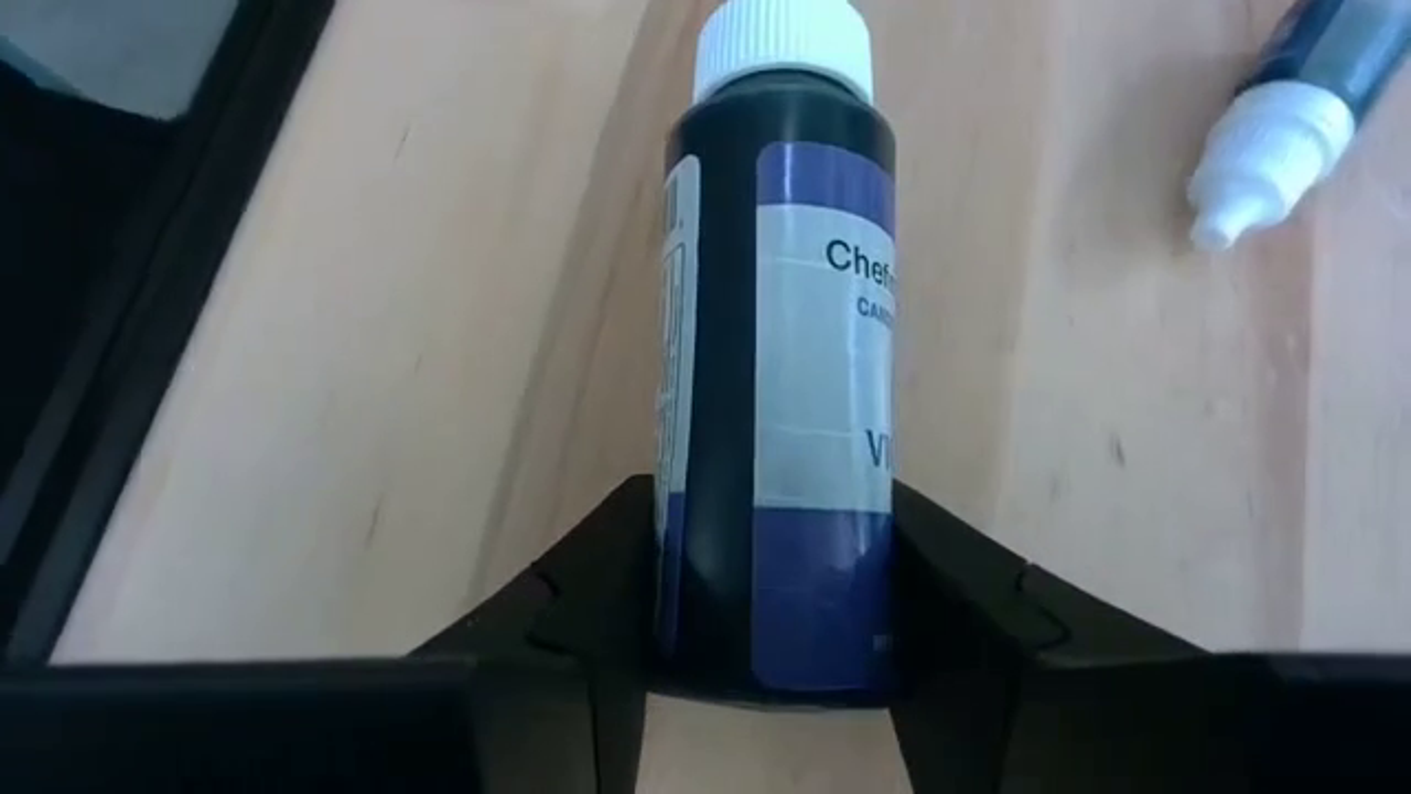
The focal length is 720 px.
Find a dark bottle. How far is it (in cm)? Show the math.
Position in the image: (777, 378)
Edge pixels: (664, 353), (891, 353)
Size in the image = 891 − 664 = 227 px
Actual size ≈ 2.6 cm
Depth = focal length × actual size ÷ size in the image = 720 × 2.6 ÷ 227 = 8.2 cm
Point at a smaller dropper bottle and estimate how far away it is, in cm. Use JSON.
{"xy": [1277, 133], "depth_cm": 10.4}
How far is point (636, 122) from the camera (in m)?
0.127
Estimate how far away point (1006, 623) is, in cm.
6.4
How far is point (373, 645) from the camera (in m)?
0.108
